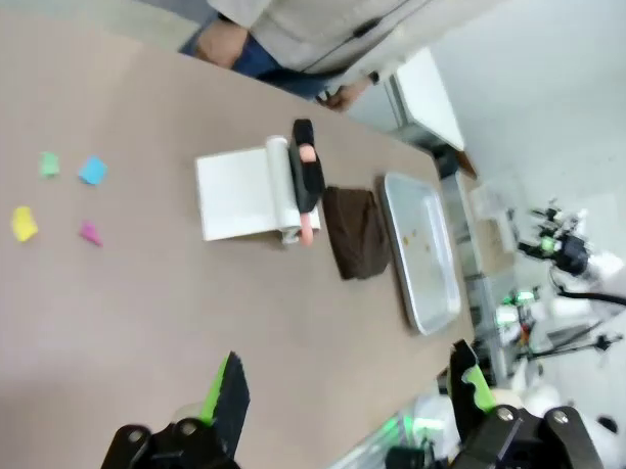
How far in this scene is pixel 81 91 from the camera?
0.327m

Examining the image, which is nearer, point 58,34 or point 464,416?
point 464,416

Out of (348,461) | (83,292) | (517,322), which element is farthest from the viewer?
(517,322)

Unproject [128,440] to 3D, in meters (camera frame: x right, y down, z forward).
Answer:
(-0.049, 0.055, 0.079)

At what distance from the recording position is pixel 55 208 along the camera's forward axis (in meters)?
0.289

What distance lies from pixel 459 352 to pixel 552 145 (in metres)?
3.792

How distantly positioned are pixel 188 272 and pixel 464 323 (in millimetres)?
851

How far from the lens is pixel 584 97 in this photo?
9.001ft

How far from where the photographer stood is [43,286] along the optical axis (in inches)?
10.45

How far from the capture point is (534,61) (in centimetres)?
253.5

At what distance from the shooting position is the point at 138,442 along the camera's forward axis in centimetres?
7.9

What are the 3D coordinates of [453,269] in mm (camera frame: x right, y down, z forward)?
(385, 95, 964)

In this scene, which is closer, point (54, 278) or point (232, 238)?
point (54, 278)

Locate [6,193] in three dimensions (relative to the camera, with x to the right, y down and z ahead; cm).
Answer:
(-27.7, -3.8, 25.2)

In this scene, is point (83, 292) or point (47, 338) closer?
point (47, 338)

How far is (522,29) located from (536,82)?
0.812 metres

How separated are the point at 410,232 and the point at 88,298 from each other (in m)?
0.700

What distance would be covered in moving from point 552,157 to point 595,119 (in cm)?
62.2

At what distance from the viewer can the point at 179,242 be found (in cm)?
39.0

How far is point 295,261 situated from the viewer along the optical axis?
0.523 m

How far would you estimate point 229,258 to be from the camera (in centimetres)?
43.8

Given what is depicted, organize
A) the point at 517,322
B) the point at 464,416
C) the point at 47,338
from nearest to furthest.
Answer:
the point at 464,416 → the point at 47,338 → the point at 517,322

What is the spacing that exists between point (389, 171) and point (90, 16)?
4.078ft
